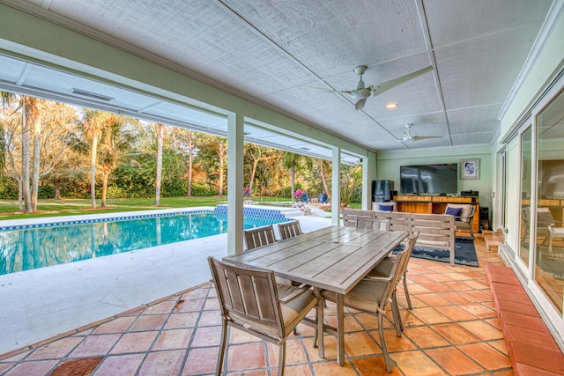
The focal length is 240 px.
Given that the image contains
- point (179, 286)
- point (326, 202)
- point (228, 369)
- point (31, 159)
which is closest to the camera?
point (228, 369)

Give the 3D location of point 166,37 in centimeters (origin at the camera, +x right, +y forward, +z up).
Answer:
(-101, 211, 132)

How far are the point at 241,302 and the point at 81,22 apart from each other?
8.05 ft

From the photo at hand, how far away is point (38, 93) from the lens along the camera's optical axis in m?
2.62

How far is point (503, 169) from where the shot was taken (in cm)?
539

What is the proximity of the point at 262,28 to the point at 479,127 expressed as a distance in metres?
5.48

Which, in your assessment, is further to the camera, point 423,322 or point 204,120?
point 204,120

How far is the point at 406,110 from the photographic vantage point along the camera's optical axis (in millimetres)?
4168

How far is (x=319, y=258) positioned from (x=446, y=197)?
6887 millimetres

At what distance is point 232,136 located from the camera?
11.2ft

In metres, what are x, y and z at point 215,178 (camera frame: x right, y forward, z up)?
(-4.74, 17.17, 0.69)

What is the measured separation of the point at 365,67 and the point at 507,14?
1108 mm

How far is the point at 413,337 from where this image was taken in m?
2.04

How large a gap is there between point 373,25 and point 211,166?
16.0 metres

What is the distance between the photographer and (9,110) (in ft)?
25.8

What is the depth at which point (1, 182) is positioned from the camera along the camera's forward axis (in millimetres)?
9742

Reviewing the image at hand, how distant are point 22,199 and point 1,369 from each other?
11349mm

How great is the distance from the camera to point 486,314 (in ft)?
7.92

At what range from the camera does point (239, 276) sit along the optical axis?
140 centimetres

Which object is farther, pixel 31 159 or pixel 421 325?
pixel 31 159

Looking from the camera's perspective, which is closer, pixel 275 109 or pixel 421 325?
pixel 421 325

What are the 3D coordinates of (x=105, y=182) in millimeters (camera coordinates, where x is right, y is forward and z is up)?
(-8555, 11672, 256)

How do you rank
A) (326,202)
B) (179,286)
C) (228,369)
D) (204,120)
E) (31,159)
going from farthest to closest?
1. (326,202)
2. (31,159)
3. (204,120)
4. (179,286)
5. (228,369)
